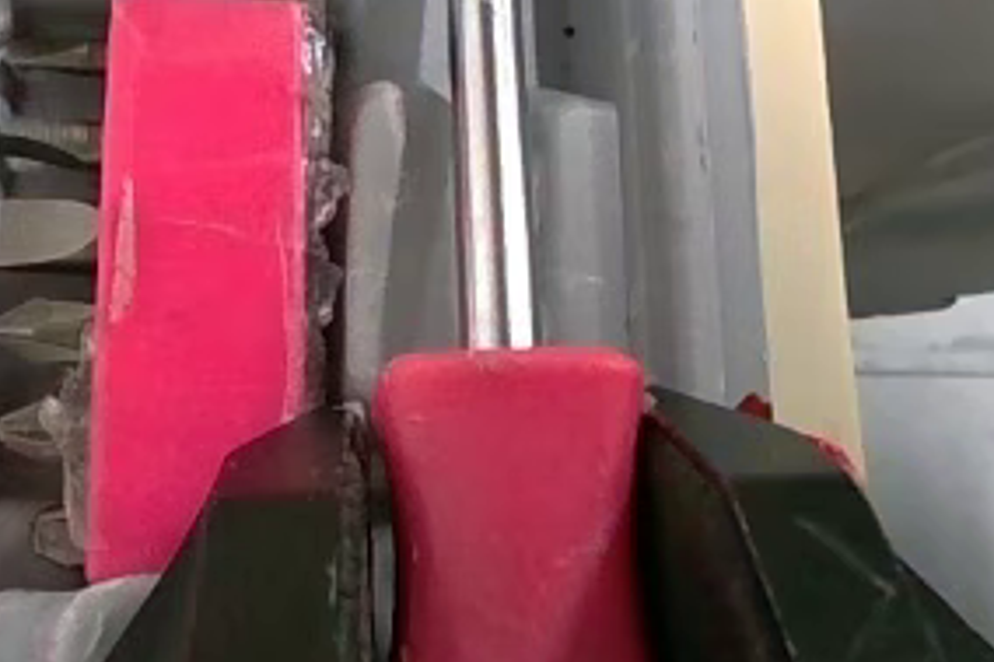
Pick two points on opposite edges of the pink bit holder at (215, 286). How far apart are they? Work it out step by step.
Real span ≈ 1.7 cm
Opposite edges: (95, 278), (315, 294)
Span in pixels = √((315 - 95)² + (294 - 278)²) = 221 px
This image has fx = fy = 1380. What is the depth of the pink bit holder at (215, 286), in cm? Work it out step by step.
Distance = focal length · real span / span in pixels = 1380 · 1.7 / 221 = 10.6 cm
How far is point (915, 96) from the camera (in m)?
0.248
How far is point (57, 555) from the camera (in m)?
0.102
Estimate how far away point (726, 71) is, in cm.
11.9
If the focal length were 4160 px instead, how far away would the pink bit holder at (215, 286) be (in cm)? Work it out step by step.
Distance = focal length · real span / span in pixels = 4160 · 1.7 / 221 = 32.0 cm
